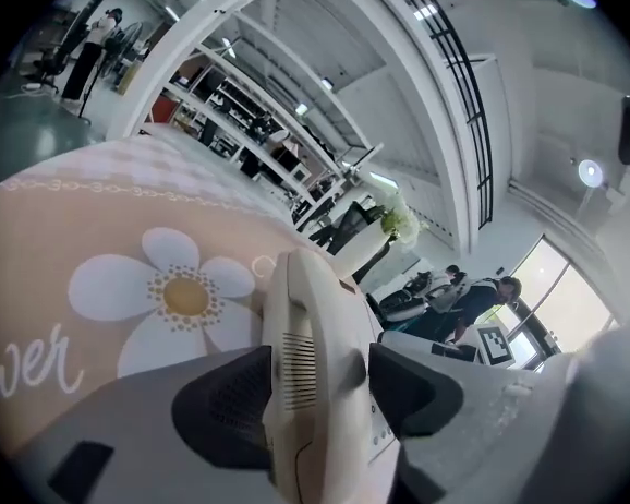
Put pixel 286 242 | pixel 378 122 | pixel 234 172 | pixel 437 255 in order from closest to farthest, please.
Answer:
pixel 286 242 < pixel 234 172 < pixel 378 122 < pixel 437 255

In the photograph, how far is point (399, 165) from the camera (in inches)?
119.86

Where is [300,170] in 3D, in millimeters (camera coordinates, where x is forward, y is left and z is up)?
(2226, 214, 1156)

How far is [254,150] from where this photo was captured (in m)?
1.33

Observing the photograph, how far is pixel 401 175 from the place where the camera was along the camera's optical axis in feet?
9.78

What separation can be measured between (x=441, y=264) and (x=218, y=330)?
4.24m

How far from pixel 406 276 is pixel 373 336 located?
11.874 feet

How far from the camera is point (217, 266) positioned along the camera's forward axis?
0.17m

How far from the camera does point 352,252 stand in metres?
0.41

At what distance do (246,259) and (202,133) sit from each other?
2329 mm

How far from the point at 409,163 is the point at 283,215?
2681mm

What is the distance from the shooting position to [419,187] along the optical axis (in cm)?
302.8

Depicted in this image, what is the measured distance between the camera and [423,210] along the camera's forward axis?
366.2cm

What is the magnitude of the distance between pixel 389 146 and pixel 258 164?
8.333ft

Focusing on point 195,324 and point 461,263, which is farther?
point 461,263

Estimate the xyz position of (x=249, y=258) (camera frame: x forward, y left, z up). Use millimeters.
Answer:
(230, 95, -8)

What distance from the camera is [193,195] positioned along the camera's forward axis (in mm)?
226

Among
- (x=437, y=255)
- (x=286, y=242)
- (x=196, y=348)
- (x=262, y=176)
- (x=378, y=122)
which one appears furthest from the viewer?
(x=437, y=255)

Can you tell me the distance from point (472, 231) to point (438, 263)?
3.535ft

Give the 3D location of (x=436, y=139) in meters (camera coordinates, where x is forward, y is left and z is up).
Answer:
(1.432, -1.378, 1.331)

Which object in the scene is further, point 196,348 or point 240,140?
point 240,140

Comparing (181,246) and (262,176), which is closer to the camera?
(181,246)

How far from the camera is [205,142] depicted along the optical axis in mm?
1659
